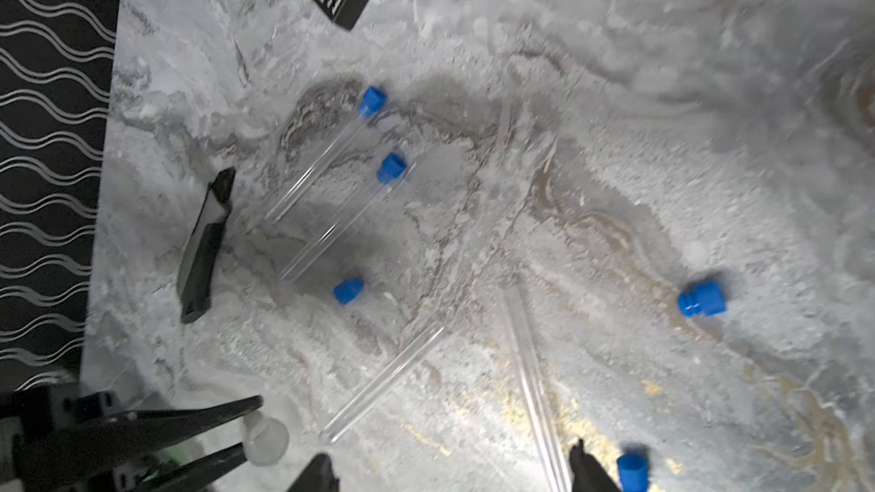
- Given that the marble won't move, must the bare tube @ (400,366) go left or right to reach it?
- Right.
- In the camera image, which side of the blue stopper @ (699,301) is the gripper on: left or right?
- Left.
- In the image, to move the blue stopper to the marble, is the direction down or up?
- Up.
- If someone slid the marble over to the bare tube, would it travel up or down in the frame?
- Down.
